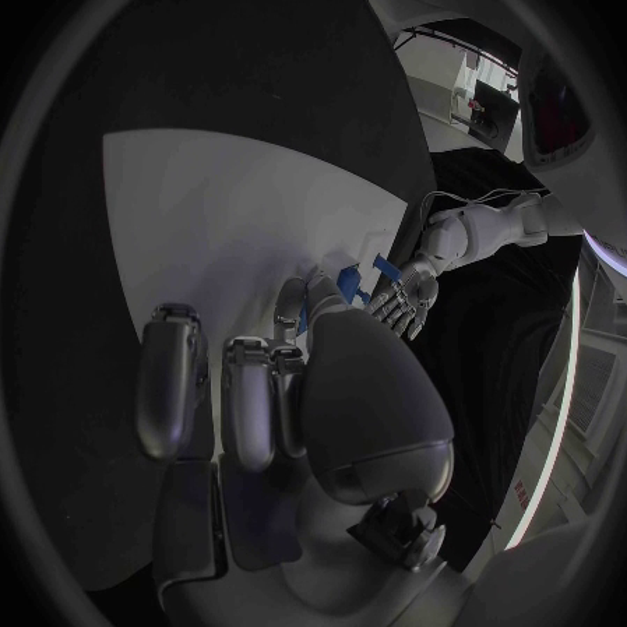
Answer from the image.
**Say whether the spot at (x=366, y=127) sits closer to the lens than the spot at (x=168, y=284) does. Return a boolean.**
False

**Please tell me whether the spot at (x=340, y=239) or the spot at (x=240, y=194) is farther from the camera.**
The spot at (x=340, y=239).

**Looking at this photo, would you say the spot at (x=246, y=117) is nearer to the camera than the spot at (x=245, y=275)? Return a boolean.**
True

**Estimate depth: the spot at (x=182, y=267). (in cm)**
7.2 centimetres.

**For the log: distance between the spot at (x=240, y=194) and the spot at (x=246, y=117)? (in cm)**
2.9 centimetres.

**Measure how far the spot at (x=182, y=267) and the spot at (x=168, y=284) are from each other. (in cm)**
0.9 centimetres.

**Next, the distance between the spot at (x=340, y=239) and the spot at (x=245, y=275). (in cm)**
10.1 centimetres.

